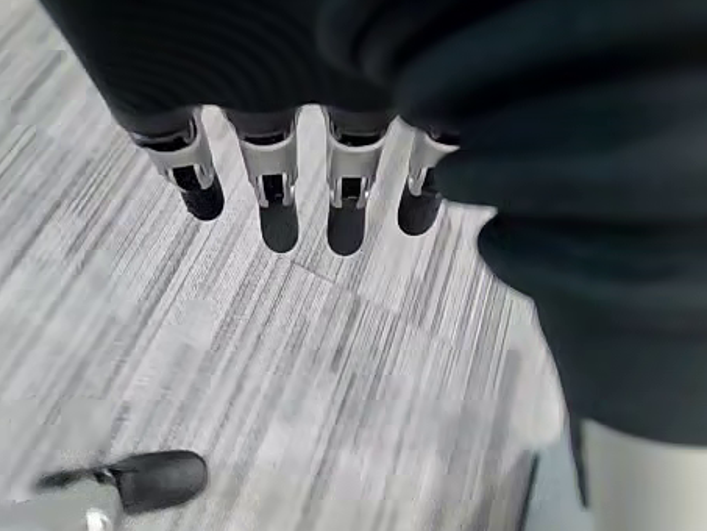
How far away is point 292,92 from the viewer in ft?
0.304

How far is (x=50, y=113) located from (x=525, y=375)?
77.3 cm

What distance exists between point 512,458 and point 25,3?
929 mm

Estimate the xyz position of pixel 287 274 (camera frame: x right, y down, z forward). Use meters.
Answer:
(-0.092, 0.013, 0.680)

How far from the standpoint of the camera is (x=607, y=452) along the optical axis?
0.082m

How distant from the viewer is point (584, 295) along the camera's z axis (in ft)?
0.212

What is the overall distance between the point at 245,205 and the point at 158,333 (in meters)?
0.217

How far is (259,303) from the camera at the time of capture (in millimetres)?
650

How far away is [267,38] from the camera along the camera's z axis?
7.9cm

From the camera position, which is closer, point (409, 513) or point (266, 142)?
point (266, 142)

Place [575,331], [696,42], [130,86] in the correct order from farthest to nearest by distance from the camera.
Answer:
1. [130,86]
2. [575,331]
3. [696,42]

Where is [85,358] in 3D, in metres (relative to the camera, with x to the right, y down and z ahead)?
(-0.313, 0.109, 0.546)

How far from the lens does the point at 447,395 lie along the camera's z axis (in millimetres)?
714

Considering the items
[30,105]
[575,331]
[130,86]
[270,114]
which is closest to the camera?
[575,331]

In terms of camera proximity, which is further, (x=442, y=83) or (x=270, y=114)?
(x=270, y=114)

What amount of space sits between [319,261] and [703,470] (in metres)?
0.640

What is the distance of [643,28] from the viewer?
4.9 centimetres

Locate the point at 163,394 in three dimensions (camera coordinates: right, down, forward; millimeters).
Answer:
(-229, 155, 565)

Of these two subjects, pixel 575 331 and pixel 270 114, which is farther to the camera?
pixel 270 114

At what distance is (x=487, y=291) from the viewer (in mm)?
808

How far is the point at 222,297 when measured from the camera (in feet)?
2.075

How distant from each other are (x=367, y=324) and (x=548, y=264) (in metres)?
0.640

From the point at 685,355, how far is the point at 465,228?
0.785 meters
